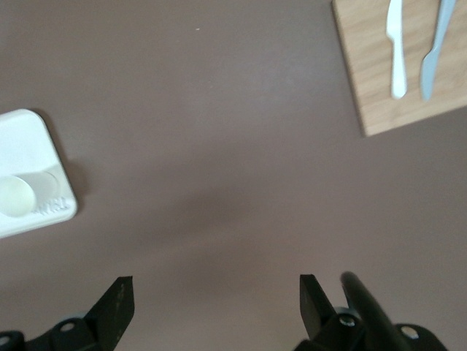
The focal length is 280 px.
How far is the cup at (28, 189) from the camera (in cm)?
48.6
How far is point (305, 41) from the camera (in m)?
0.486
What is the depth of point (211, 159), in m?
0.535
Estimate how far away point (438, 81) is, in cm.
48.0
